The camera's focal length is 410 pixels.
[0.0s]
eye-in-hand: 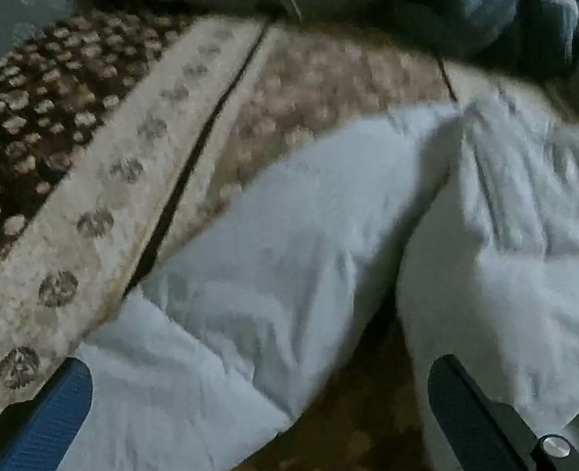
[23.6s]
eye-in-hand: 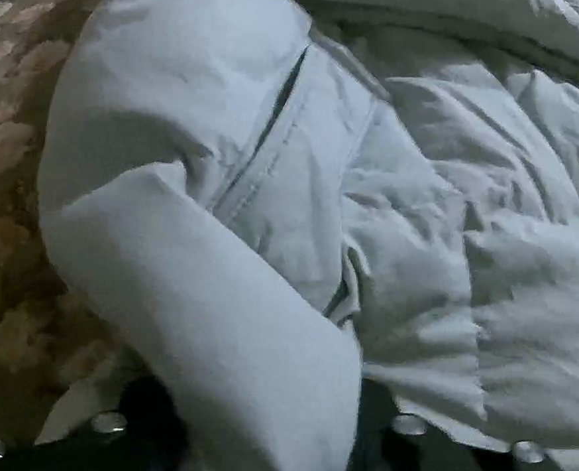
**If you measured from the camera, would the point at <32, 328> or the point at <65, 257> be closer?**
point at <65, 257>

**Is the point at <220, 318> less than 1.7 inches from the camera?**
no

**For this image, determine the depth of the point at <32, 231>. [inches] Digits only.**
8.0

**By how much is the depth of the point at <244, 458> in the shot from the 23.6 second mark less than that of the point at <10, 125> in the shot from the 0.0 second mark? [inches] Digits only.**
20.5

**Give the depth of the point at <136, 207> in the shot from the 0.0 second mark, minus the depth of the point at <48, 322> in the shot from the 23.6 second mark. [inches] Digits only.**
11.5

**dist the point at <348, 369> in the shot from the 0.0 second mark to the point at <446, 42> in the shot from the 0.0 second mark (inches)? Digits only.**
35.5

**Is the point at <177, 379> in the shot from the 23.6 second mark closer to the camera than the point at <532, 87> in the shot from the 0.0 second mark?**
yes

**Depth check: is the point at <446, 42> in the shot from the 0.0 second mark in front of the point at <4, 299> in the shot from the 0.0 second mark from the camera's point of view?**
no

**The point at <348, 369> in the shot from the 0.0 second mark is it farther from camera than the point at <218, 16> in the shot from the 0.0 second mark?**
no

